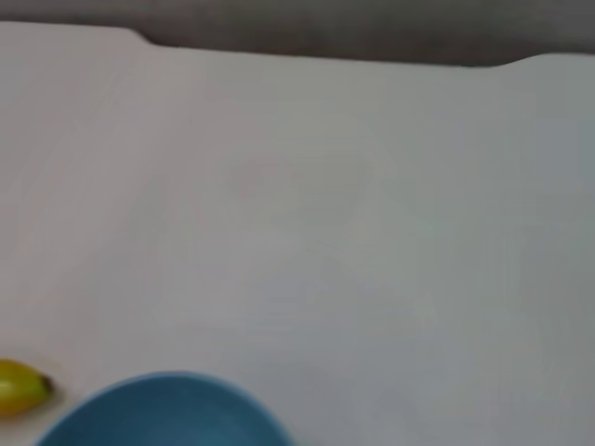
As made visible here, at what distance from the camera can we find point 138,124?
505 mm

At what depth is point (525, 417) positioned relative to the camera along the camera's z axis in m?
0.31

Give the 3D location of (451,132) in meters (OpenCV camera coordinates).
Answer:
(0.116, -0.072, 0.443)

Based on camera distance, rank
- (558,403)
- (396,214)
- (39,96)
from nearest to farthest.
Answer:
1. (558,403)
2. (396,214)
3. (39,96)

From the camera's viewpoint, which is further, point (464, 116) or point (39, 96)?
point (39, 96)

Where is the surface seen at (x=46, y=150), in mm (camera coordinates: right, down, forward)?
(-227, -66, 503)

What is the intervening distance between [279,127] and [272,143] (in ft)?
0.06

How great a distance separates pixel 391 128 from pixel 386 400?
223mm

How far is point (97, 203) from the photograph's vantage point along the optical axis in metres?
0.45

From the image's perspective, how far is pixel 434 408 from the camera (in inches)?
12.51

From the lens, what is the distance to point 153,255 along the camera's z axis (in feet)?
1.35

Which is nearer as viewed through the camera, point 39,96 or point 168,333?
point 168,333

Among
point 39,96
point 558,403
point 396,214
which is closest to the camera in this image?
point 558,403

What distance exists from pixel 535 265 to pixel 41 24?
56.6cm

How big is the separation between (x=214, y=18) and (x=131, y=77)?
0.10 meters

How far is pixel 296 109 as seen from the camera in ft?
1.59

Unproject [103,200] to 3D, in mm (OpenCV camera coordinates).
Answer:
(-161, -19, 455)

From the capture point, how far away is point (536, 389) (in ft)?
1.04

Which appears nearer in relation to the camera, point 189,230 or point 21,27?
point 189,230

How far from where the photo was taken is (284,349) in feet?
1.15

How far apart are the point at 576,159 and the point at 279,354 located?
25.5cm

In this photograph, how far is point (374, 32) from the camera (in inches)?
20.88

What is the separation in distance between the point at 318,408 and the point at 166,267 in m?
0.15
